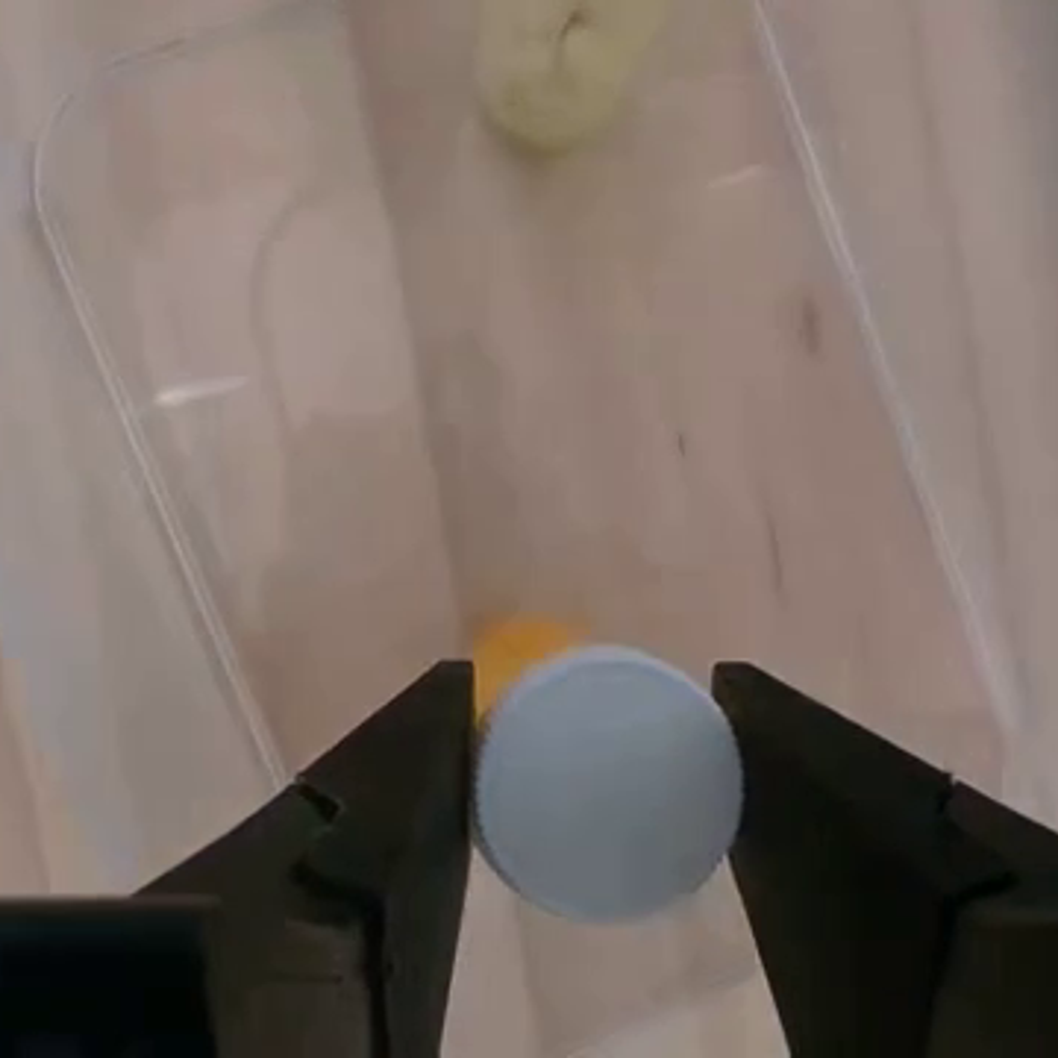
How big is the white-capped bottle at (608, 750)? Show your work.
True size ≈ 2.6 cm
Opposite edges: (608, 645), (608, 921)
Size in the image = 921 − 645 = 276 px
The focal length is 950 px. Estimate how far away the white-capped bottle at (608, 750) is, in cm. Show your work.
Depth = focal length × true size ÷ size in the image = 950 × 2.6 ÷ 276 = 8.9 cm
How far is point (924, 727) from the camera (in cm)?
16.4
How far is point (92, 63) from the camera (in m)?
0.144
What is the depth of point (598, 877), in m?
0.090
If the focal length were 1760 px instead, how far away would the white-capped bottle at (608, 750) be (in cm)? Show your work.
Depth = focal length × true size ÷ size in the image = 1760 × 2.6 ÷ 276 = 16.6 cm
